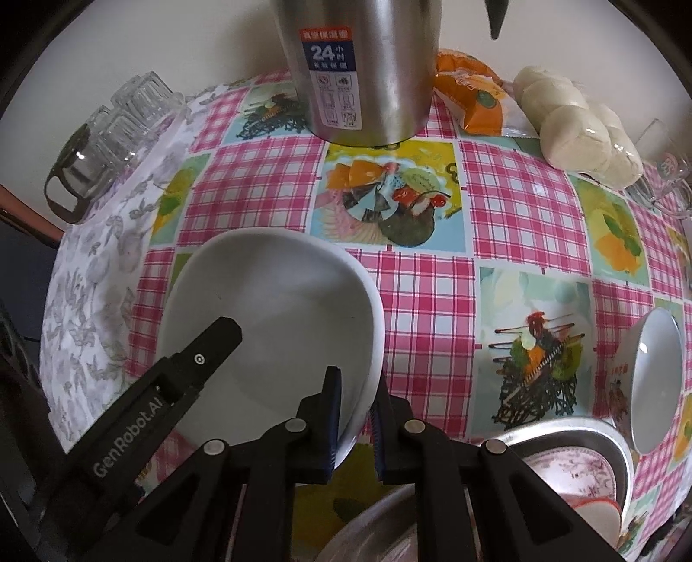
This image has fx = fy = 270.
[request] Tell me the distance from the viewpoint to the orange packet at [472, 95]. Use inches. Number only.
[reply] 6.5
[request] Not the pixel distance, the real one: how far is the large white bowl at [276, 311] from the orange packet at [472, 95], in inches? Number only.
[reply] 9.7
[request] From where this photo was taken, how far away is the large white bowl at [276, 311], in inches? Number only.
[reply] 5.9
